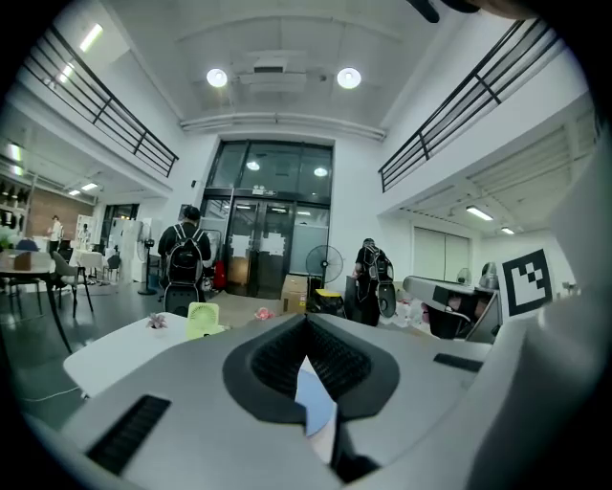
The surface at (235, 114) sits 128.5 in from the camera.
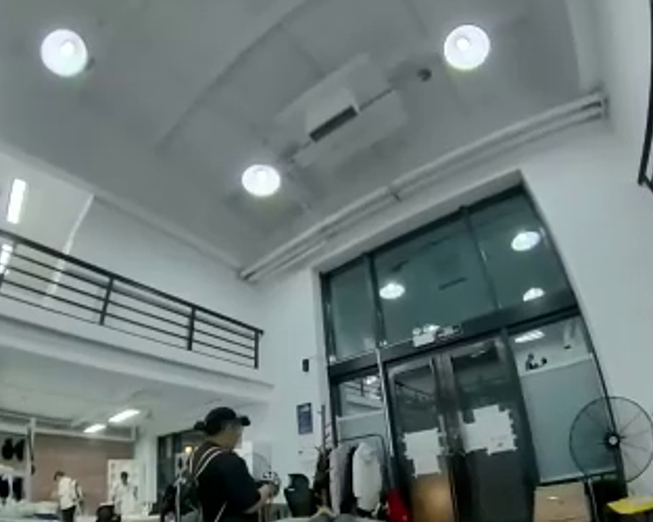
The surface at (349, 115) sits 159.1 in from the camera.
